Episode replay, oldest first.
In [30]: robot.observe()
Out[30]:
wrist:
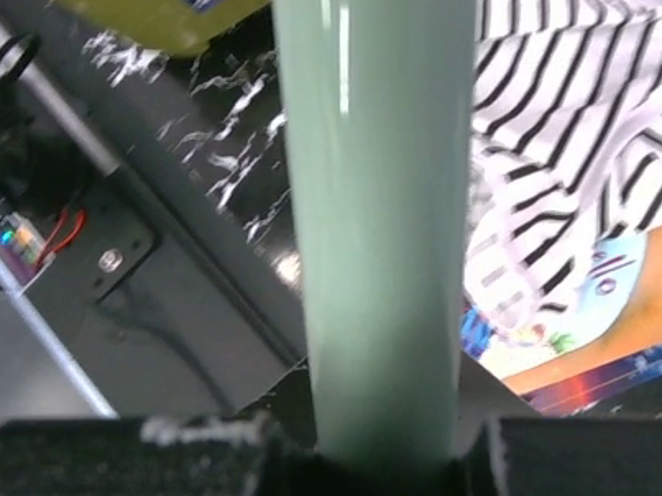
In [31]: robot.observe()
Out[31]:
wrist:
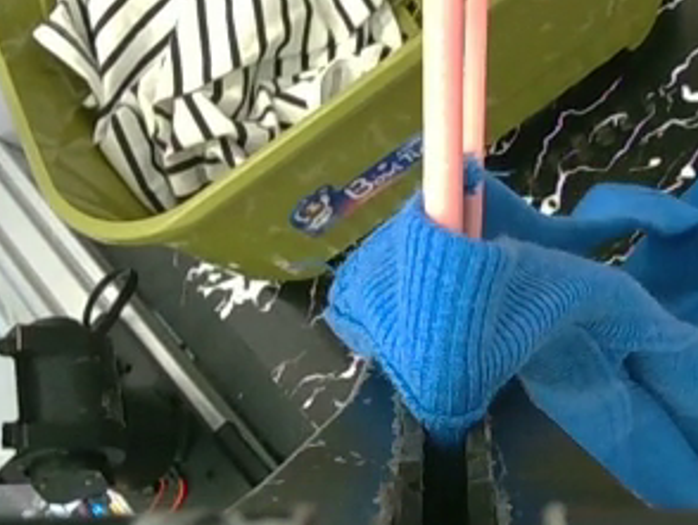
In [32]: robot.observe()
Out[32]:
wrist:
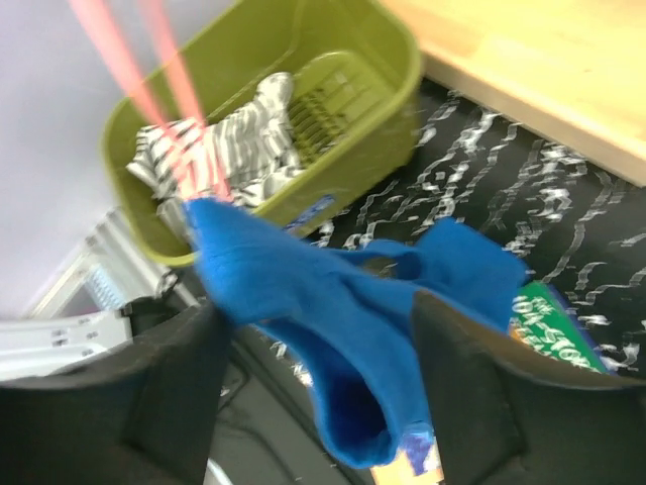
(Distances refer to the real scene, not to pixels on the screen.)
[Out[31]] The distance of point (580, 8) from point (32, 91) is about 31.2 cm.
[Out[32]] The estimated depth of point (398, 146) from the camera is 47.6 cm.
